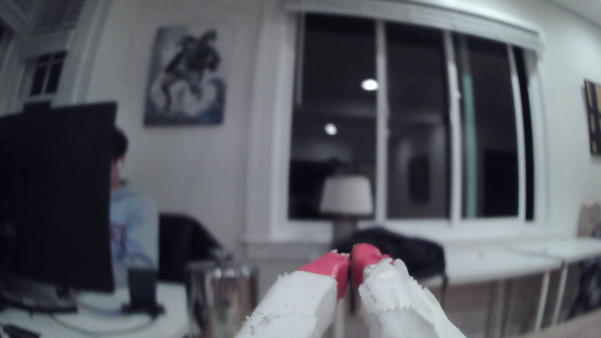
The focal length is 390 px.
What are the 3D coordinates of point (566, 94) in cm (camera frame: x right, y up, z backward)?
(141.2, 46.4, -167.6)

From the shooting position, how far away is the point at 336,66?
1.652 metres

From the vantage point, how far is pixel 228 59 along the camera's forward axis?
5.167ft

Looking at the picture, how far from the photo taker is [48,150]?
0.608 m

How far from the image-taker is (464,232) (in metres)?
1.600

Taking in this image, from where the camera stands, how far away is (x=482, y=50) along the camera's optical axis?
1.719 meters

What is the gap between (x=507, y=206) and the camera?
66.03 inches

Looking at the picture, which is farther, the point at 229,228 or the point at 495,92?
the point at 495,92

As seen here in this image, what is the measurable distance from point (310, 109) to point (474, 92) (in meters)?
0.799

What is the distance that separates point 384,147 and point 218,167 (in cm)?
70.5

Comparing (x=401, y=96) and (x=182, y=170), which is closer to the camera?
(x=182, y=170)

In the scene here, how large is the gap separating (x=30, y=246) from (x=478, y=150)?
1777 millimetres

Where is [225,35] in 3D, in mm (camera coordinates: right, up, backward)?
(-403, 634, -1584)

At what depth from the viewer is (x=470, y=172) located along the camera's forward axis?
166.7 centimetres

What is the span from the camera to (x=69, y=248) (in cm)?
61.0

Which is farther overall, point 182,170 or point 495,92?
point 495,92

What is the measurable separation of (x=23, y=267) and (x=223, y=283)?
1.856 feet

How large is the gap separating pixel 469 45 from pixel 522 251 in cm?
103.9

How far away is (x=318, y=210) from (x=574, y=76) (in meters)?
1.690

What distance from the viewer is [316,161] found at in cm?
161.2

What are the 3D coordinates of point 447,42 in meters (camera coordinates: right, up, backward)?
(0.647, 0.665, -1.704)
